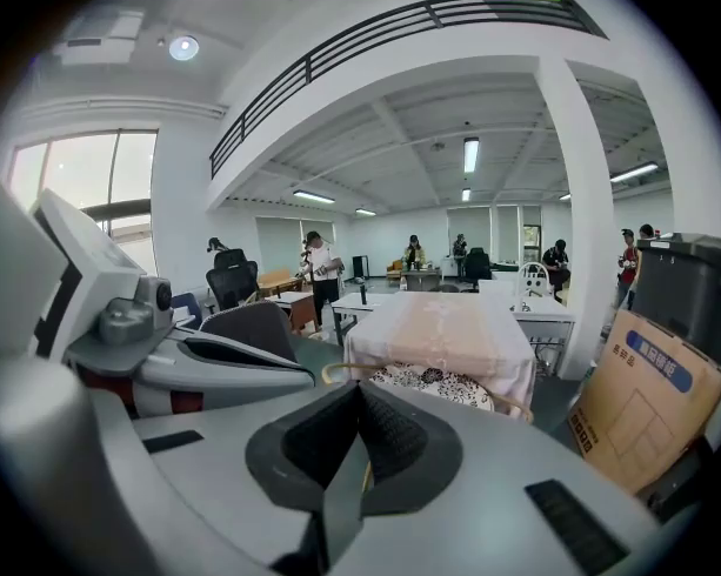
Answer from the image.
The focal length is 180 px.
Point (341, 314): how much farther than the cushion at pixel (433, 383)? [feet]
4.2 feet
If I'm looking through this camera, how far away is point (320, 341)? [feet]
6.5 feet
closer to camera: point (428, 227) or point (313, 192)?
Point (313, 192)
What's the distance between the cushion at pixel (433, 383) and point (300, 181)? [feet]
11.5 feet
